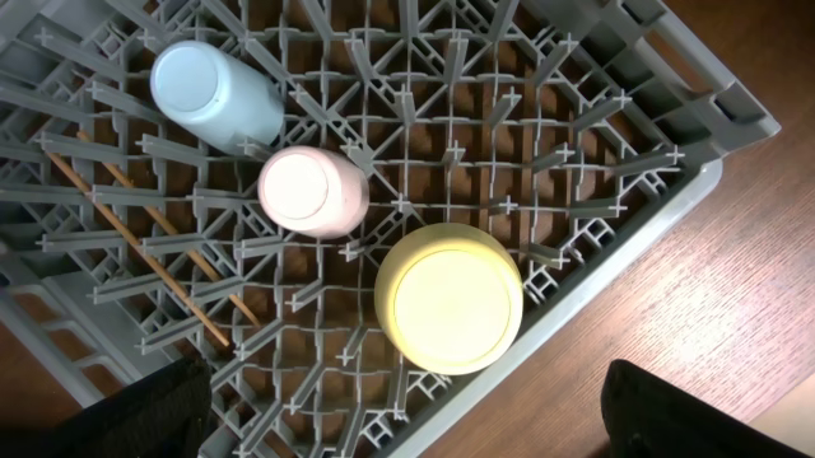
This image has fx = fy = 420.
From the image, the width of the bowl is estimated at 10.6 centimetres.
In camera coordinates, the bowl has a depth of 29.2 centimetres.
